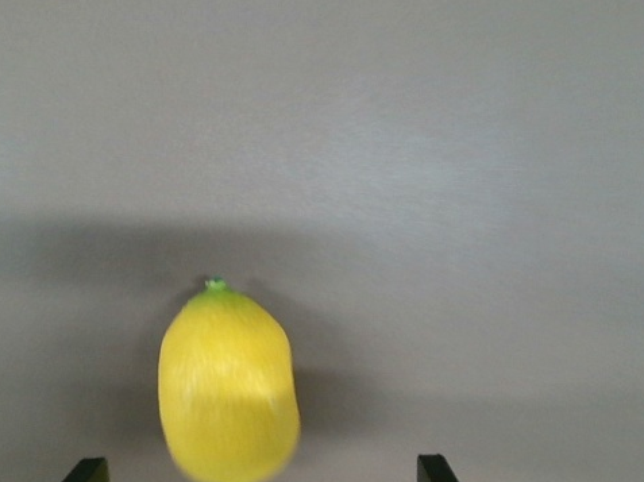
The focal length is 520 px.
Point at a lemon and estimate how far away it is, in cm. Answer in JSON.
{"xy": [224, 363], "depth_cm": 21.8}
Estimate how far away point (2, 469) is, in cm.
27.2
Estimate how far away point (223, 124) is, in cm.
25.2
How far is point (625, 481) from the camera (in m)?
0.278
